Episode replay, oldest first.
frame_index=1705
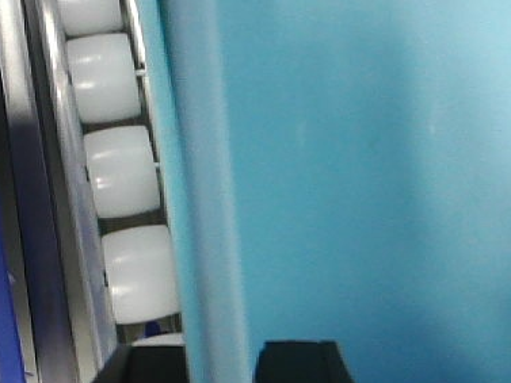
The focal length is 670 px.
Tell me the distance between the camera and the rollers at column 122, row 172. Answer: 0.226m.
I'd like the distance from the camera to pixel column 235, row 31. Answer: It's about 0.185m away.
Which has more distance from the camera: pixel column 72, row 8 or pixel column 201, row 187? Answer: Pixel column 72, row 8 is the farther one.
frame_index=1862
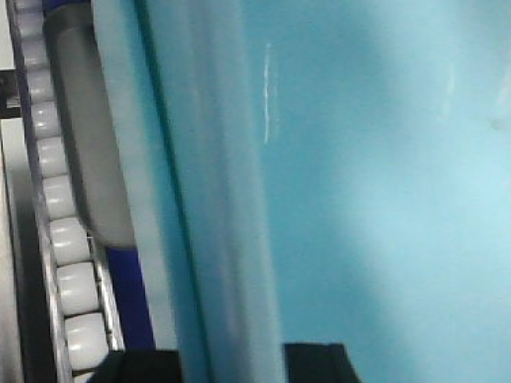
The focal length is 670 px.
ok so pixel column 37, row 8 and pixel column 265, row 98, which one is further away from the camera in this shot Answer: Pixel column 37, row 8 is further.
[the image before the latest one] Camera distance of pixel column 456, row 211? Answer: Its depth is about 0.185m.
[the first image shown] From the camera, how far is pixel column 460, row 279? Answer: 0.184m, roughly.
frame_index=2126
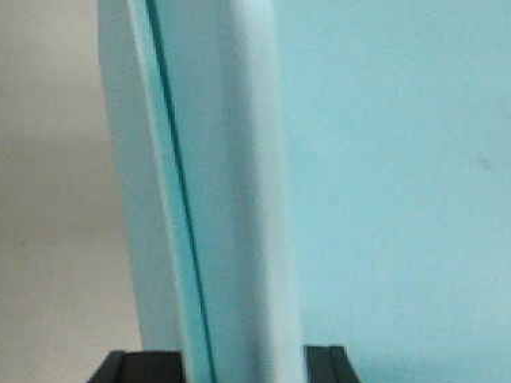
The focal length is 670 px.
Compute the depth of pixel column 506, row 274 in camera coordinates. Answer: I'd estimate 0.169m.
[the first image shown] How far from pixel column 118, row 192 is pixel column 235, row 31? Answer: Around 0.073m, point to point.
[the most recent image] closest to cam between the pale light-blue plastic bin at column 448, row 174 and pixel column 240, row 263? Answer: That would be pixel column 240, row 263.
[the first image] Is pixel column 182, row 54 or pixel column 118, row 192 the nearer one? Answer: Pixel column 182, row 54 is closer to the camera.
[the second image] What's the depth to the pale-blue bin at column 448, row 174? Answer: I'd say 0.211m.
